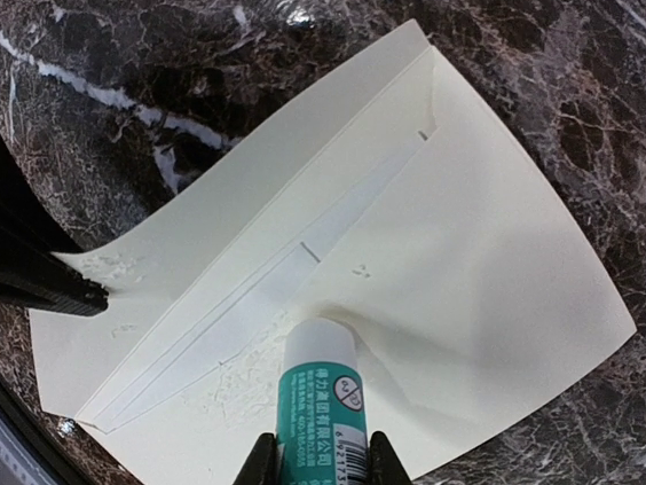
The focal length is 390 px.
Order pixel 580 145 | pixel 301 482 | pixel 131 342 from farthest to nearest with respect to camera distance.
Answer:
pixel 131 342, pixel 580 145, pixel 301 482

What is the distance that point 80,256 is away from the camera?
0.09 metres

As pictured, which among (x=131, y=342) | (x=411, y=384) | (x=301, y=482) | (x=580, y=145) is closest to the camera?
(x=301, y=482)

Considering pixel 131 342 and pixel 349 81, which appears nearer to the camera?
pixel 349 81

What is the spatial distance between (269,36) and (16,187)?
8.3cm

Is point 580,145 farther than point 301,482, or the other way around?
point 580,145

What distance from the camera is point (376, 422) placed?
12.5 cm

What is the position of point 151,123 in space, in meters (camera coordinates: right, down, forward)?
(-0.059, -0.041, 0.123)

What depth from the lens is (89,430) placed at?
0.17m

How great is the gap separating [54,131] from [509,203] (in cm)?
17.3

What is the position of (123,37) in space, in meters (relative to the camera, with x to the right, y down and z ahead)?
(-0.074, -0.076, 0.119)

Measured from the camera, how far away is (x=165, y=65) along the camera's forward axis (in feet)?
0.39

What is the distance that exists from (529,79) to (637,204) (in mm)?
50

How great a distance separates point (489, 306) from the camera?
0.11 metres

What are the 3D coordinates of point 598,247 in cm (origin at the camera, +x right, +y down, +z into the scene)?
(8.2, 0.1, 9.8)

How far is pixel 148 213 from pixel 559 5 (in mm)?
151

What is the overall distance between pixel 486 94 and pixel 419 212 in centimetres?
3.9

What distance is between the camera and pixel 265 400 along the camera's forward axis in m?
0.13

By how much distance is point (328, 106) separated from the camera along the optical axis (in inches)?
4.19

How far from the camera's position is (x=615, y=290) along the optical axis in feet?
0.32

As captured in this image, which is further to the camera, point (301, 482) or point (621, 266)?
point (621, 266)

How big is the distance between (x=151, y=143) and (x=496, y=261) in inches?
4.64

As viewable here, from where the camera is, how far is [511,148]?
9.8cm
